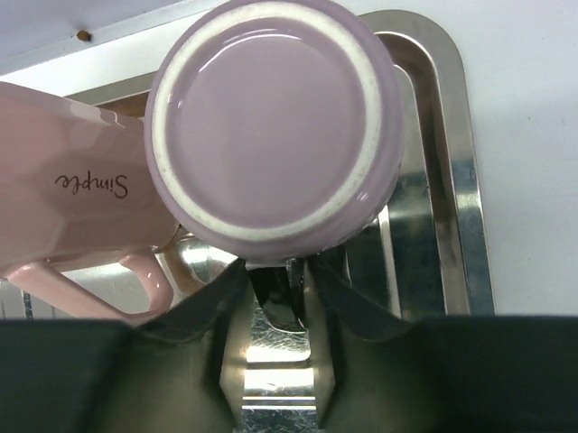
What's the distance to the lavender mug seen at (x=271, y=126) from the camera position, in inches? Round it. 4 in.
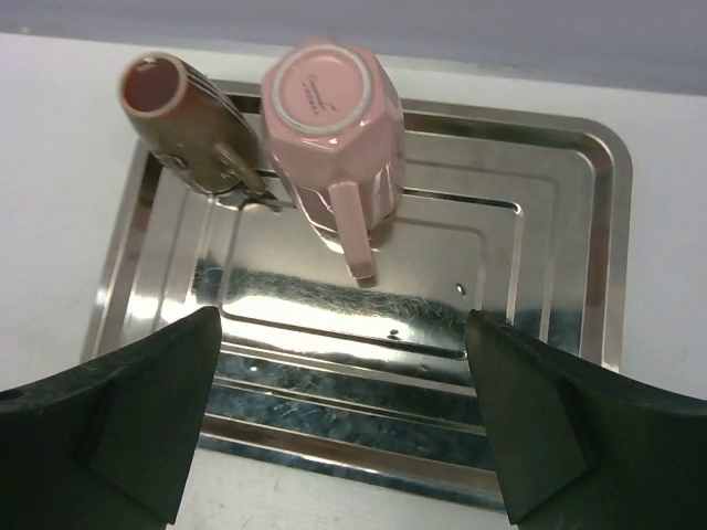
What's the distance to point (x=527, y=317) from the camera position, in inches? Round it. 11 in.
